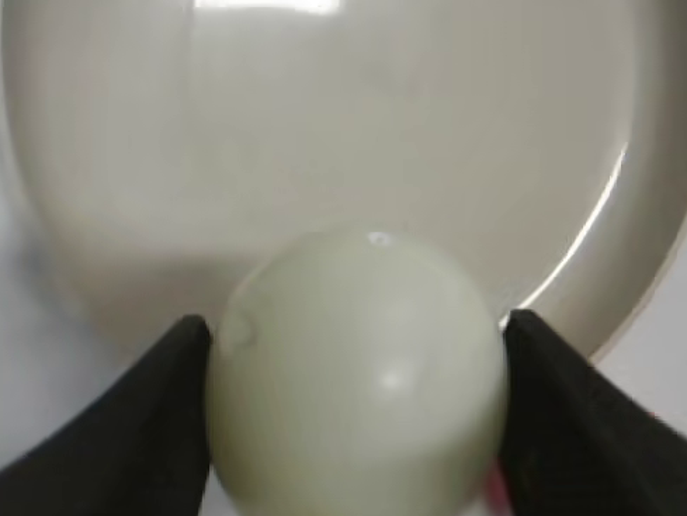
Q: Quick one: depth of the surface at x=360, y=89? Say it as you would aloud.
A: Twenty centimetres
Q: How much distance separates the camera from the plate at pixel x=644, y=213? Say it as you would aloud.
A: Twenty-one centimetres
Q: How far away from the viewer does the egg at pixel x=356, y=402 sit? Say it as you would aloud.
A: Ten centimetres
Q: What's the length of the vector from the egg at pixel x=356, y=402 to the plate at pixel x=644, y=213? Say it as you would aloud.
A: Fifteen centimetres
